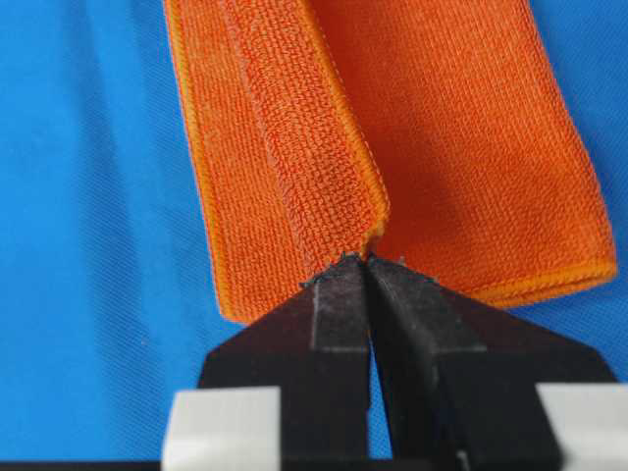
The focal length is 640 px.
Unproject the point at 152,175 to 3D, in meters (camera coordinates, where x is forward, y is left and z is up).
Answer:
(0.250, 0.062, 0.027)

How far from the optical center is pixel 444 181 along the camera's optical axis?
0.21 meters

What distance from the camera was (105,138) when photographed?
256 mm

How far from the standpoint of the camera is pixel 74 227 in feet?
0.82

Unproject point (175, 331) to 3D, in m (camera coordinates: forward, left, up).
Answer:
(0.238, 0.050, -0.032)

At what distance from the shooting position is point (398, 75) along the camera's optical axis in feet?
0.73

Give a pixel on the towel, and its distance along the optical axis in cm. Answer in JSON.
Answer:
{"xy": [471, 147], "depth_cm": 21.2}

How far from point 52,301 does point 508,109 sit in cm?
18.2

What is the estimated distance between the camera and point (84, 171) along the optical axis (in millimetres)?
254

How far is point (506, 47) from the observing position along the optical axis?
219 mm

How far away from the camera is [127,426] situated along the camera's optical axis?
23.4cm

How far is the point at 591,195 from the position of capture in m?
0.20

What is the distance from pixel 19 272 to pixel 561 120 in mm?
208

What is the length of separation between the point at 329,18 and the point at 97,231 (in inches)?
4.70

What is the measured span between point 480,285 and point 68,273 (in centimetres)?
15.5
